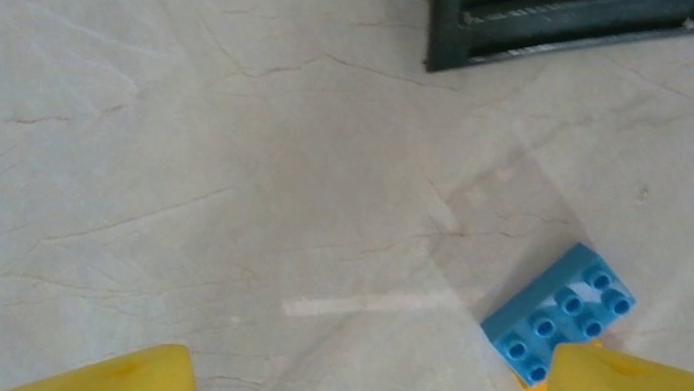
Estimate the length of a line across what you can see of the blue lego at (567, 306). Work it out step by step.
True size ≈ 6.1 cm
Endpoints: (505, 358), (611, 270)
Size in the image = √((611 − 505)² + (358 − 270)²) = 138 px
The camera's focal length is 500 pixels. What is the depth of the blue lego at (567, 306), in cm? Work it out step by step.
Depth = focal length × true size / size in the image = 500 × 6.1 / 138 = 22.1 cm
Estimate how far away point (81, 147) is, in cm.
21.9
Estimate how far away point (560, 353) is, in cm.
8.9
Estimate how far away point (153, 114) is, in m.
0.218
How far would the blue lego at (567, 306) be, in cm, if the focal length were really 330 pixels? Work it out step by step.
Depth = focal length × true size / size in the image = 330 × 6.1 / 138 = 14.6 cm
